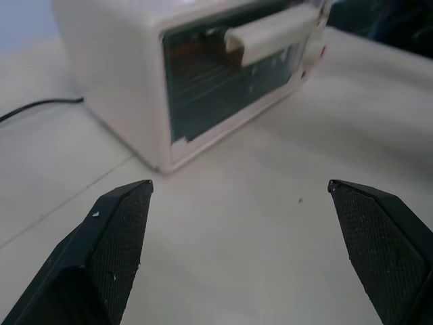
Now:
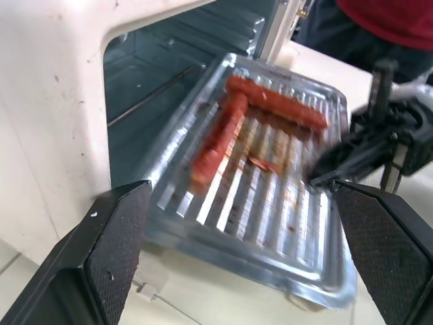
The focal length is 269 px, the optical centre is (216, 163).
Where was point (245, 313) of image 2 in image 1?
[245, 208]
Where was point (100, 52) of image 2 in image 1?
[161, 35]
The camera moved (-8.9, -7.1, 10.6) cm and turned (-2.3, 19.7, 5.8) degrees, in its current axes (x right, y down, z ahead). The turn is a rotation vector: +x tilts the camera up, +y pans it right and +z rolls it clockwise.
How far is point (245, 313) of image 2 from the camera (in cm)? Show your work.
In image 1: (245, 208)
Lens distortion: small
With the camera's turn undone = (245, 208) rotated by (2.3, -19.7, -5.8) degrees = (155, 199)
Shift in y = 199 − 313 = -114 px
Pixels from centre = 199 − 163 = 36 px
Depth = (focal length × move down − pixels from centre × move ahead) ÷ shift = (269 × (-7.1) − 36 × 10.6) ÷ (-114) = (-1909.9 − 381.6) ÷ (-114) = -2291.5 ÷ (-114) = 20.1 cm
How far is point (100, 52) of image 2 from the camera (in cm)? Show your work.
In image 1: (161, 35)
Lens distortion: small
With the camera's turn undone = (161, 35) rotated by (2.3, -19.7, -5.8) degrees = (33, 12)
Shift in x = 33 − 100 = -67 px
Pixels from centre = 33 − 216 = -183 px
Depth = (focal length × move right − pixels from centre × move ahead) ÷ shift = (269 × (-8.9) − (-183) × 10.6) ÷ (-67) = (-2394.1 − (-1939.8)) ÷ (-67) = -454.3 ÷ (-67) = 6.8 cm
